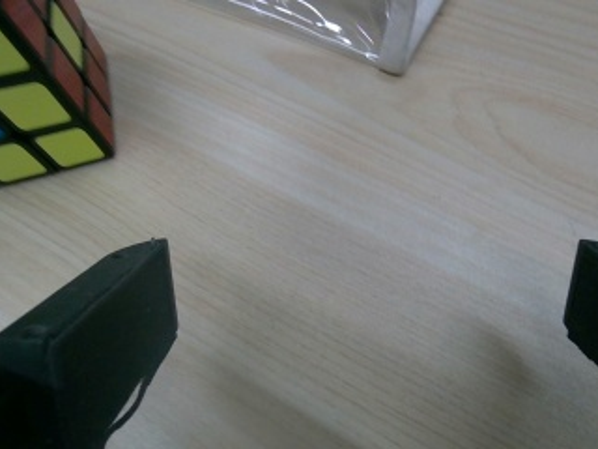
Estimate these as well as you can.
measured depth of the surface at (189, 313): 11.7 cm
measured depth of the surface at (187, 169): 14.1 cm
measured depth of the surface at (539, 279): 11.2 cm
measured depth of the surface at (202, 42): 17.1 cm
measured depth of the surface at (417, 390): 10.2 cm
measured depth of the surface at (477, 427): 9.7 cm
